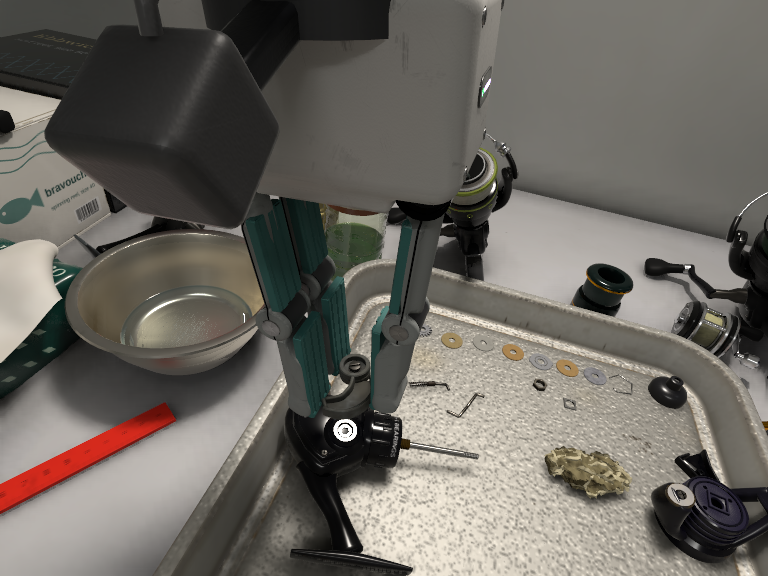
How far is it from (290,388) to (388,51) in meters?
0.140

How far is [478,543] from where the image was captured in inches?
9.85

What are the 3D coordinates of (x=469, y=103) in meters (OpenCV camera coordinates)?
(0.020, -0.043, 0.107)

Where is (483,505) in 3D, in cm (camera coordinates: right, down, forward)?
(5.8, 12.8, 26.7)

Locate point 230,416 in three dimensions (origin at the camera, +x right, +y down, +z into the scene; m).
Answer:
(-0.099, 0.083, 0.294)

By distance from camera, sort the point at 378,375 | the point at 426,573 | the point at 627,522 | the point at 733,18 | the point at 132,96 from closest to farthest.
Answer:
the point at 132,96 < the point at 378,375 < the point at 426,573 < the point at 627,522 < the point at 733,18

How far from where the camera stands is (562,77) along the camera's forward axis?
0.521 m

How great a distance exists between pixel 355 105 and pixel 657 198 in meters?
0.579

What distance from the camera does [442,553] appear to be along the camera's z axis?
0.244 m

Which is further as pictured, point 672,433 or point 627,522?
point 672,433

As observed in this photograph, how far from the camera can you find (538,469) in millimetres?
289

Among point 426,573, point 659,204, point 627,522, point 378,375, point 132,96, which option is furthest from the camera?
point 659,204

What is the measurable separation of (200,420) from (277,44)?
0.259 metres

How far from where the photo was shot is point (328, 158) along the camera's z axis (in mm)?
121

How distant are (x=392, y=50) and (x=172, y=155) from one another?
6.0cm

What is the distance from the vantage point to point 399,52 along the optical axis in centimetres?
10.0

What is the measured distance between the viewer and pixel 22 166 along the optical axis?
34.9 centimetres

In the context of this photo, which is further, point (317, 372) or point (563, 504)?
point (563, 504)

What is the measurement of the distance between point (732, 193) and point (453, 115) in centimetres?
59.3

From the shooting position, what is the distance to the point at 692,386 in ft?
1.172

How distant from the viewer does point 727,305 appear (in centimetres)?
45.9

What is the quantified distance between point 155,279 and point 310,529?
223mm

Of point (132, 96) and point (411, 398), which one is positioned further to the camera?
point (411, 398)
